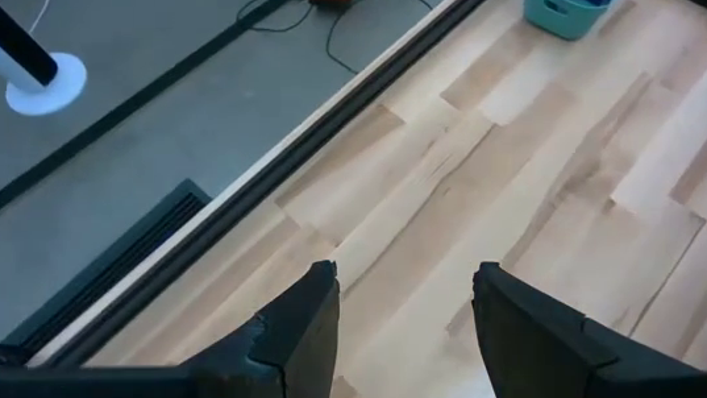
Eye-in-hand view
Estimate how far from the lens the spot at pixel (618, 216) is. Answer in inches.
17.0
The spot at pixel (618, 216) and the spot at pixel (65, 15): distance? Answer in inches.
86.7
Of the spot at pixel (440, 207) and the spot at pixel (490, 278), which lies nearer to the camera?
spot at pixel (490, 278)
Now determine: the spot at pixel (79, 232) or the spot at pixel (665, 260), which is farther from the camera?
spot at pixel (79, 232)
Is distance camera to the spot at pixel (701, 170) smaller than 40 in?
yes
